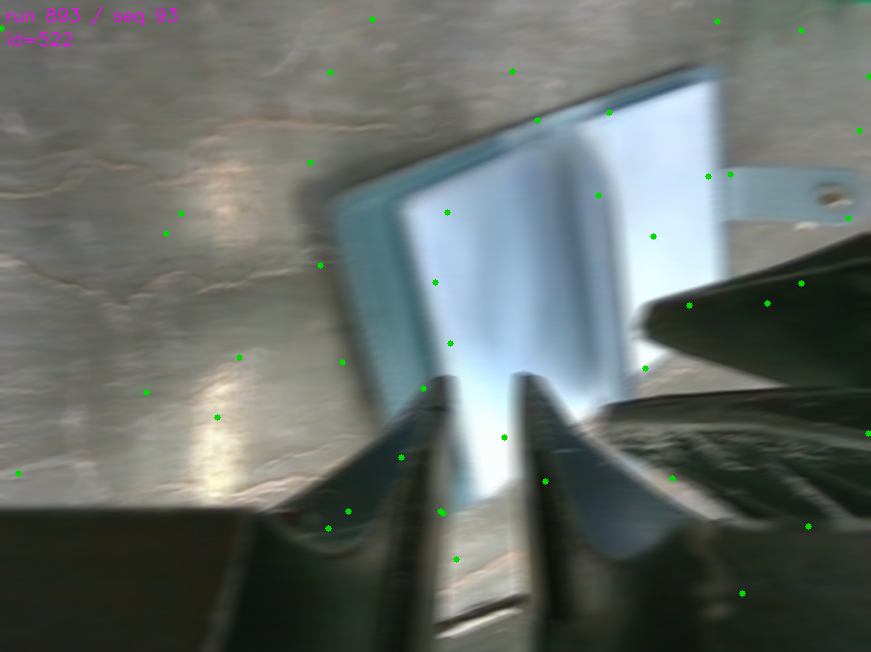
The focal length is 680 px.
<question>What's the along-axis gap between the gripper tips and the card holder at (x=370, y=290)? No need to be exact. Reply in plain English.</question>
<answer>Depth-wise, along the approach, the card holder at (x=370, y=290) lies in front of the fingers by 4 cm.</answer>
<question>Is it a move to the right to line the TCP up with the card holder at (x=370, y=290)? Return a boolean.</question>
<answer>false</answer>
